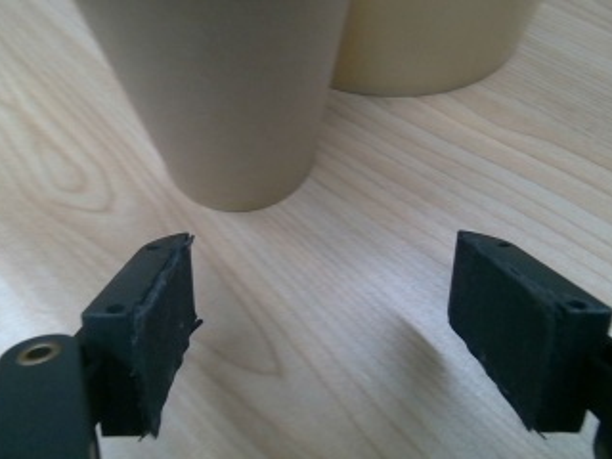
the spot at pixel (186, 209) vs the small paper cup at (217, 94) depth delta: 0.04 meters
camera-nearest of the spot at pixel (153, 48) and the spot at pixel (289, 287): the spot at pixel (153, 48)
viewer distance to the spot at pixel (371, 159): 0.15 meters
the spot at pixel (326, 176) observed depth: 0.14 meters
